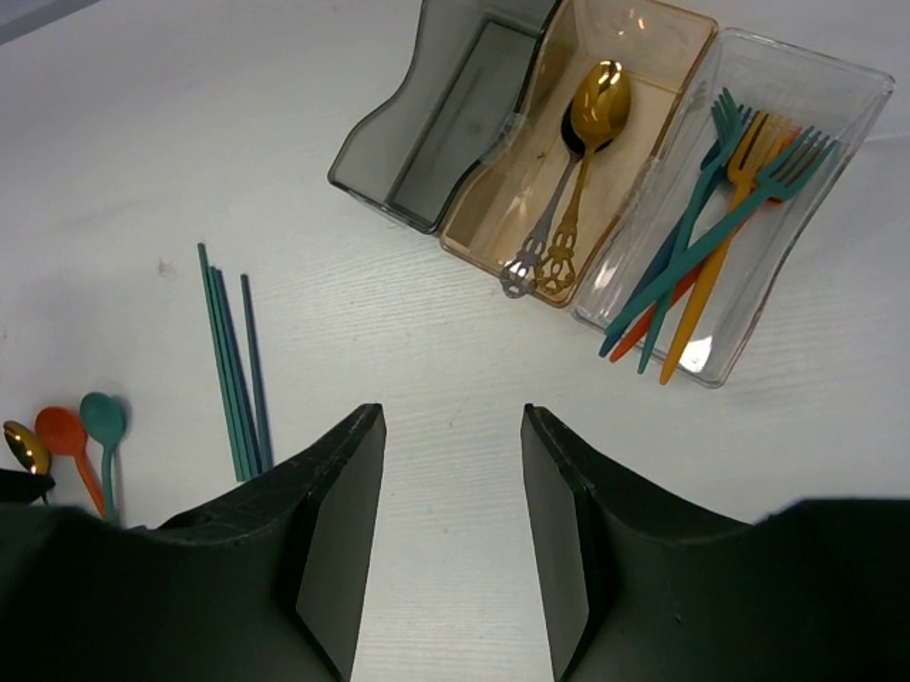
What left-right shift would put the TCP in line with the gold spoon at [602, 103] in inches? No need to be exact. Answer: 3 in right, more or less.
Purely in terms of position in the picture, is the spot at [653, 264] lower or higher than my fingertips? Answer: The spot at [653, 264] is higher in the picture.
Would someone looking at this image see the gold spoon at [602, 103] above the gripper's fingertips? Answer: Yes.
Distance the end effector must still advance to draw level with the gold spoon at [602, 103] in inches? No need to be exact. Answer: Still 9 in.
